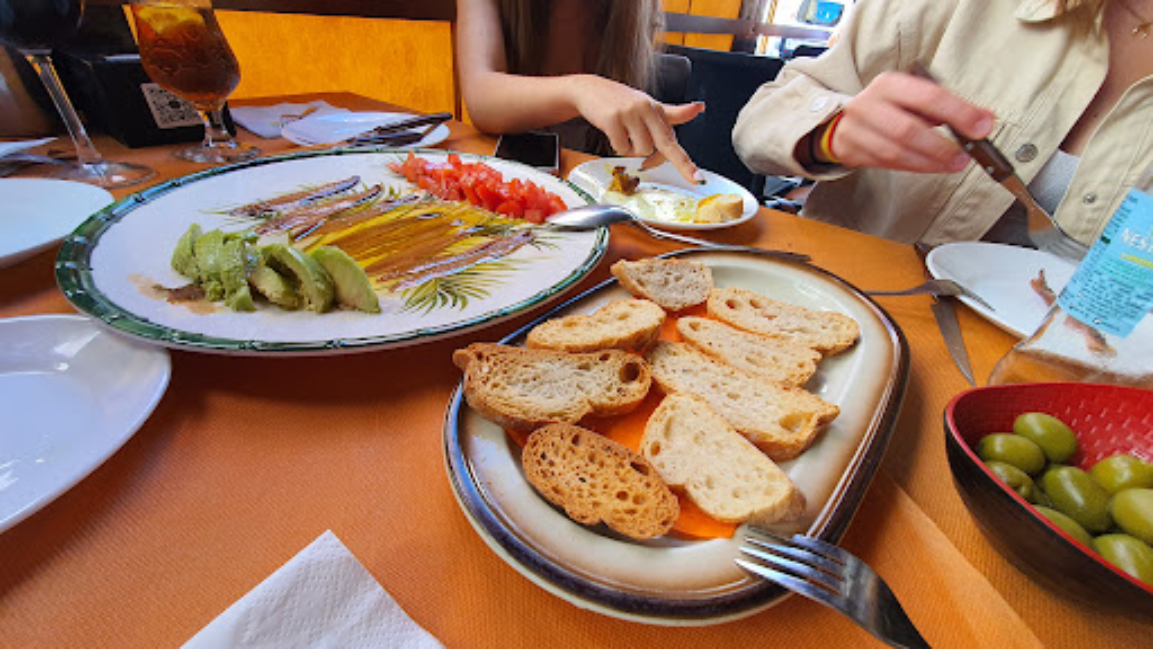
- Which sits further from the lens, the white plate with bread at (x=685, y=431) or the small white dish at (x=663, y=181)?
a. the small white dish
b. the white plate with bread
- a.
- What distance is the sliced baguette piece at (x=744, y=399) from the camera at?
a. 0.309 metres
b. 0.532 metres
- a.
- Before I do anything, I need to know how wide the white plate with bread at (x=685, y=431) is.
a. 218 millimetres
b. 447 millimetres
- a.
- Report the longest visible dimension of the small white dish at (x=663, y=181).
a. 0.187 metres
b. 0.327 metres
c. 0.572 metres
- a.
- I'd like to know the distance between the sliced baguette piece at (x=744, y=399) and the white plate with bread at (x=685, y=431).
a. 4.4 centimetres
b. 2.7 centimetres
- a.
